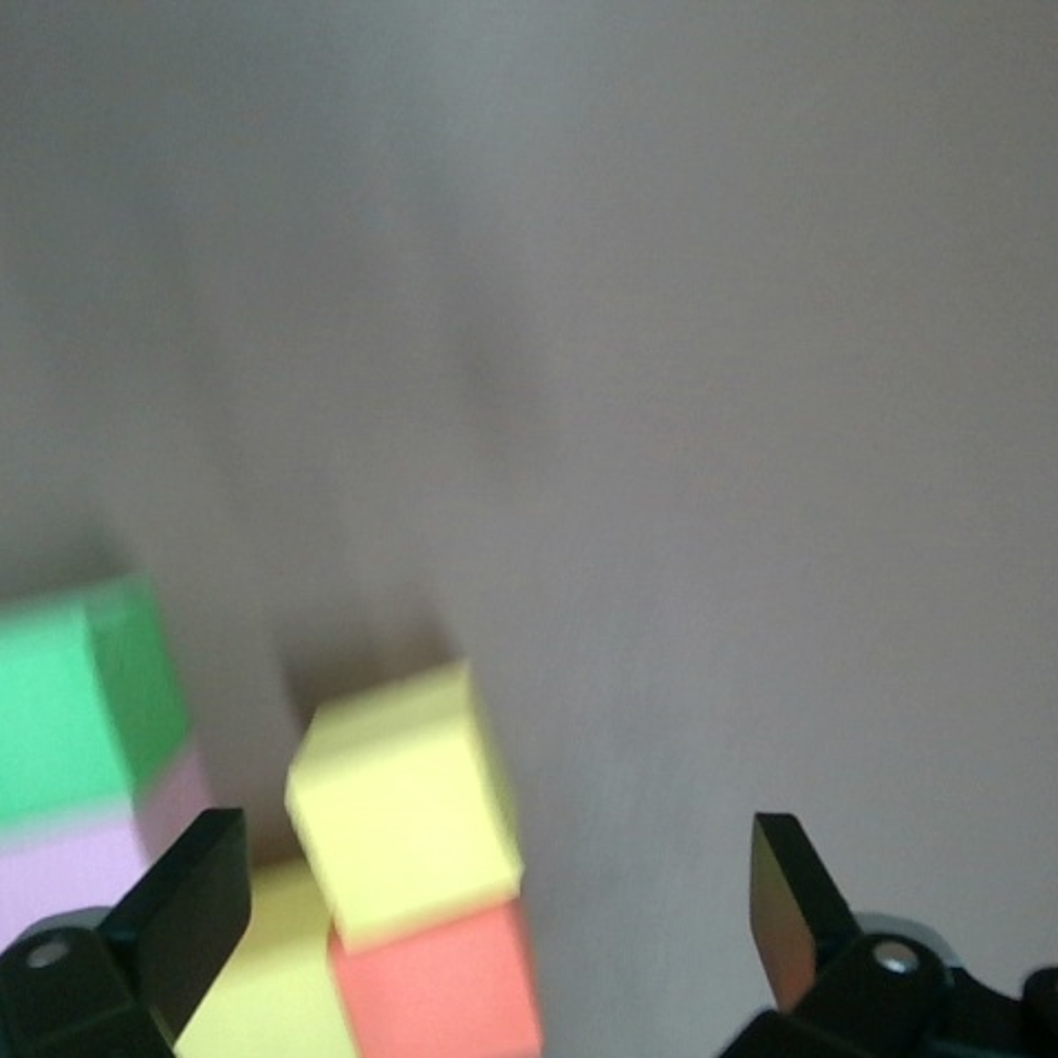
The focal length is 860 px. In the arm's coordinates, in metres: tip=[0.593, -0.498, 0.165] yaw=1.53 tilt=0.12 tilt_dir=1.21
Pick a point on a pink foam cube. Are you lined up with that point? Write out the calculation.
Pink foam cube: at (446, 990)
Where the gripper would land: (478, 644)
Offset right in the picture: about -0.015 m
Offset up in the picture: about -0.103 m
Picture right, in the arm's axes = (cos(yaw), sin(yaw)) = (cos(1.53), sin(1.53)) = (0.041, 0.999)
Picture up, in the arm's axes = (-sin(yaw), cos(yaw)) = (-0.999, 0.041)
Move = offset right * picture right + offset up * picture up = -0.015 * (0.041, 0.999) + (-0.103) * (-0.999, 0.041) = (0.102, -0.019) m
Goal = tip + move = (0.593, -0.498) + (0.102, -0.019) = (0.695, -0.517) m
Length of the move = sqrt(0.102^2 + (-0.019)^2) = 0.104 m
Lined up (within 0.02 m)? 0.104 >= 0.02, so no
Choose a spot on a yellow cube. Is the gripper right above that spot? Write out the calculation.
Yellow cube: at (397, 783)
Where the gripper would land: (478, 644)
Offset right in the picture: about -0.027 m
Offset up in the picture: about -0.025 m
Picture right, in the arm's axes = (cos(yaw), sin(yaw)) = (cos(1.53), sin(1.53)) = (0.041, 0.999)
Picture up, in the arm's axes = (-sin(yaw), cos(yaw)) = (-0.999, 0.041)
Move = offset right * picture right + offset up * picture up = -0.027 * (0.041, 0.999) + (-0.025) * (-0.999, 0.041) = (0.024, -0.028) m
Goal = tip + move = (0.593, -0.498) + (0.024, -0.028) = (0.617, -0.526) m
Length of the move = sqrt(0.024^2 + (-0.028)^2) = 0.037 m
Lined up (within 0.02 m)? 0.037 >= 0.02, so no
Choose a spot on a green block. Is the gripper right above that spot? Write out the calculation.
Green block: at (40, 706)
Where the gripper would land: (478, 644)
Offset right in the picture: about -0.135 m
Offset up in the picture: about 0.001 m
Picture right, in the arm's axes = (cos(yaw), sin(yaw)) = (cos(1.53), sin(1.53)) = (0.041, 0.999)
Picture up, in the arm's axes = (-sin(yaw), cos(yaw)) = (-0.999, 0.041)
Move = offset right * picture right + offset up * picture up = -0.135 * (0.041, 0.999) + 0.001 * (-0.999, 0.041) = (-0.007, -0.135) m
Goal = tip + move = (0.593, -0.498) + (-0.007, -0.135) = (0.586, -0.633) m
Length of the move = sqrt((-0.007)^2 + (-0.135)^2) = 0.135 m
Lined up (within 0.02 m)? 0.135 >= 0.02, so no
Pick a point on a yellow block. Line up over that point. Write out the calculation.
Yellow block: at (274, 1001)
Where the gripper would land: (478, 644)
Offset right in the picture: about -0.072 m
Offset up in the picture: about -0.103 m
Picture right, in the arm's axes = (cos(yaw), sin(yaw)) = (cos(1.53), sin(1.53)) = (0.041, 0.999)
Picture up, in the arm's axes = (-sin(yaw), cos(yaw)) = (-0.999, 0.041)
Move = offset right * picture right + offset up * picture up = -0.072 * (0.041, 0.999) + (-0.103) * (-0.999, 0.041) = (0.100, -0.076) m
Goal = tip + move = (0.593, -0.498) + (0.100, -0.076) = (0.693, -0.574) m
Length of the move = sqrt(0.100^2 + (-0.076)^2) = 0.126 m
Lined up before the move (within 0.02 m)? 0.126 >= 0.02, so no
